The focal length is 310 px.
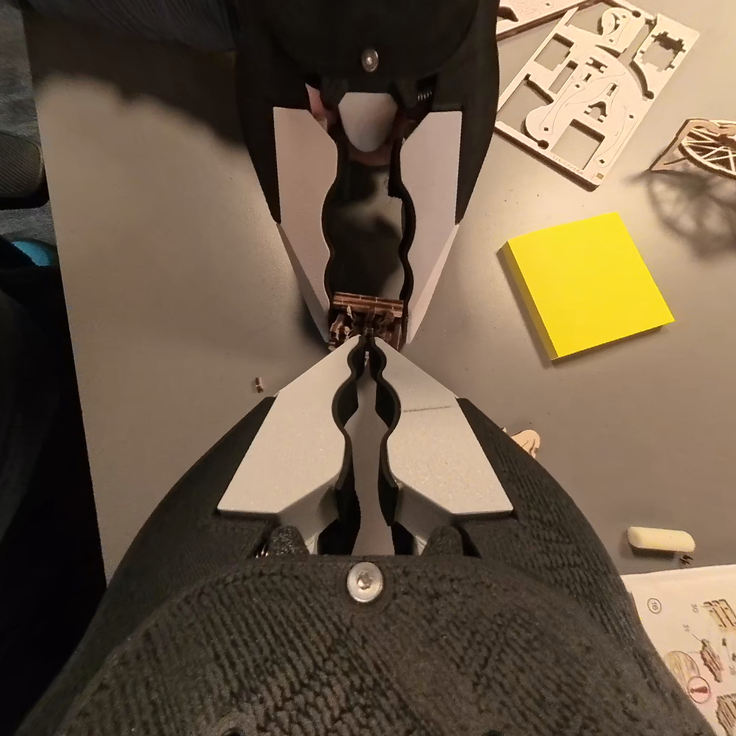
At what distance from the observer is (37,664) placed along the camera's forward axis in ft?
0.700

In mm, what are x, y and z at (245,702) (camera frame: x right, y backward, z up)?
(-15, -39, -42)

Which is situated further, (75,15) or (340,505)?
(75,15)

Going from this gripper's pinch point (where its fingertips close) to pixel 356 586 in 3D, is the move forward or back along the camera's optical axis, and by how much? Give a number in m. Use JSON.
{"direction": "back", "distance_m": 0.101}

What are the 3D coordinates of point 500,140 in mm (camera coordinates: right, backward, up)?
(91, -212, 156)

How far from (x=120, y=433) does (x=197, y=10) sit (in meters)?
0.241

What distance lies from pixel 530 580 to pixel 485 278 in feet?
0.569

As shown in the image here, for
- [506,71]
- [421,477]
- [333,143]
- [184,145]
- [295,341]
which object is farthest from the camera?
[506,71]

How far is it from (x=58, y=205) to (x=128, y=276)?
6.7 cm

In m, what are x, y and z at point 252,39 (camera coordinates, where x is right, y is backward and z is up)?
(-0.041, -0.109, 0.116)

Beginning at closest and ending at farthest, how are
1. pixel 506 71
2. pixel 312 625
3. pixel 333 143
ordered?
pixel 312 625, pixel 333 143, pixel 506 71

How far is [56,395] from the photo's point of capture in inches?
9.36

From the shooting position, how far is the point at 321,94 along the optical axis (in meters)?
0.116

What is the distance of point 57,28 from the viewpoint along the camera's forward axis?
214mm

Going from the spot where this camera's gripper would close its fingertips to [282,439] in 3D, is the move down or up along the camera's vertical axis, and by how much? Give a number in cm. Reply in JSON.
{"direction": "down", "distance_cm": 3.3}

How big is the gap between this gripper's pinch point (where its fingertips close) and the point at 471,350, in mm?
67

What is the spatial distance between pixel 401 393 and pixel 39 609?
12.50 inches

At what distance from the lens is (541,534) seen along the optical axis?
60 millimetres

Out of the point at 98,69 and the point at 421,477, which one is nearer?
the point at 421,477

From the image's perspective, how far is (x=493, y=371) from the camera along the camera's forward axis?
17.9 cm

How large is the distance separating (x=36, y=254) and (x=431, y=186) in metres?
1.212

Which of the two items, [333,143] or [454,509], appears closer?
[454,509]

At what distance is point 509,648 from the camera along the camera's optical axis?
0.043 metres

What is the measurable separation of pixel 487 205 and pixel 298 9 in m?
0.142

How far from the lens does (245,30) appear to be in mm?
108

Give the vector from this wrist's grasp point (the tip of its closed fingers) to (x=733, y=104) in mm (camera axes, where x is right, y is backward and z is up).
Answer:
(269, -73, 179)

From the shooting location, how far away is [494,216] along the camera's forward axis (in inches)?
7.87
